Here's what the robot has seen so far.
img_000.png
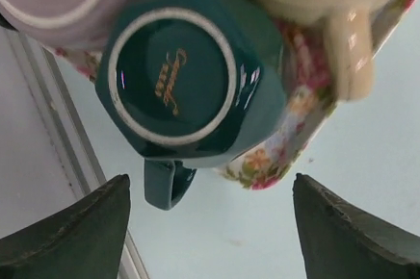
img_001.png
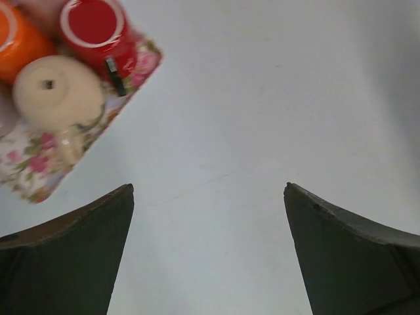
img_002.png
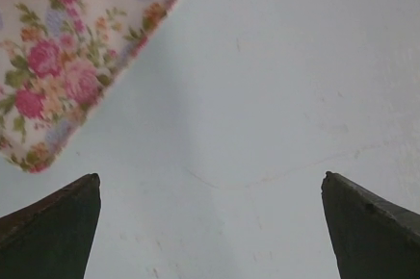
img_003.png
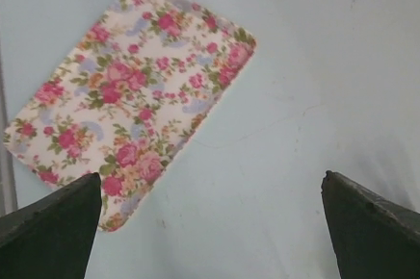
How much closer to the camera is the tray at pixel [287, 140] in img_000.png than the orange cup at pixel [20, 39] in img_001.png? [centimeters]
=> 6.8 centimeters
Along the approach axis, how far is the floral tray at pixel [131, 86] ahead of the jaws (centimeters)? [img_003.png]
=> 27.8 centimeters
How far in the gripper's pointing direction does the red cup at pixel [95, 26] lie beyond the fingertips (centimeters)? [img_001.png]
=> 23.7 centimeters
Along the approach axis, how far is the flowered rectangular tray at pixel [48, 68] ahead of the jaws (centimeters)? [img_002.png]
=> 15.3 centimeters
